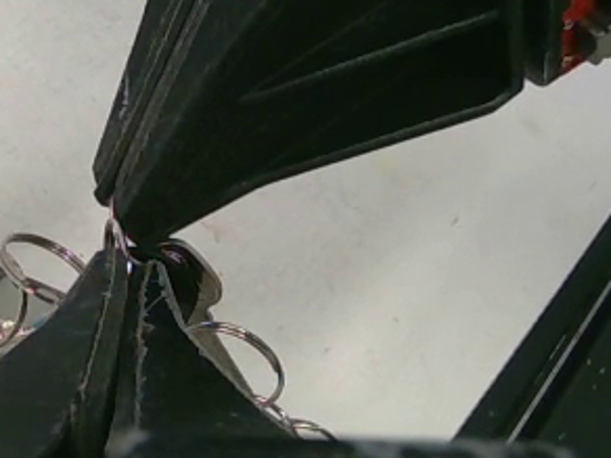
(1) Could you check which is nearer to the camera, the surface at (289, 61) or the surface at (388, 203)? Use a full sentence.
Solution: Measured from the camera, the closer of the surface at (289, 61) and the surface at (388, 203) is the surface at (289, 61).
(2) Which of the surface at (478, 172) and the surface at (76, 197) is the camera farther from? Use a full sentence.
Solution: Comparing the surface at (478, 172) with the surface at (76, 197), the object at greater depth is the surface at (478, 172).
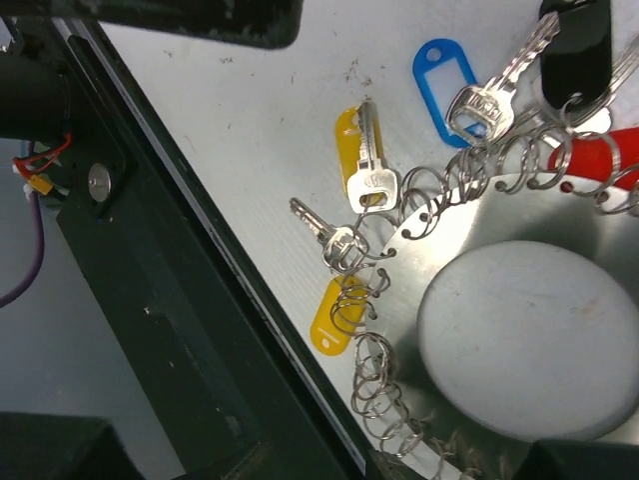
(3) Could you check which is nearer to the camera, the surface at (157, 126) or the surface at (507, 48)? Use a full sentence.
Solution: Measured from the camera, the closer of the surface at (157, 126) and the surface at (507, 48) is the surface at (507, 48).
(4) Which of the surface at (377, 394) and the surface at (81, 34) is the camera farther from? Use a full sentence.
Solution: Comparing the surface at (377, 394) with the surface at (81, 34), the object at greater depth is the surface at (81, 34).
